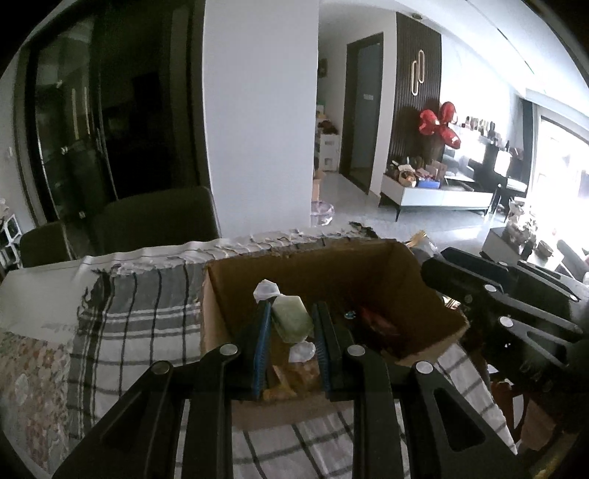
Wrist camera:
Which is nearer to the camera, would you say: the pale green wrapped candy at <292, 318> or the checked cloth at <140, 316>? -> The pale green wrapped candy.
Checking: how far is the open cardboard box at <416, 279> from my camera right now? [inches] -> About 9.3 in.
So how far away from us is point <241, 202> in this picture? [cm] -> About 127.9 cm.
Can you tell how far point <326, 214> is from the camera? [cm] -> About 166.2 cm.
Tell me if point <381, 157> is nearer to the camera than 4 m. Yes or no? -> Yes.
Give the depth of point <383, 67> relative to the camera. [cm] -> About 170.1 cm.
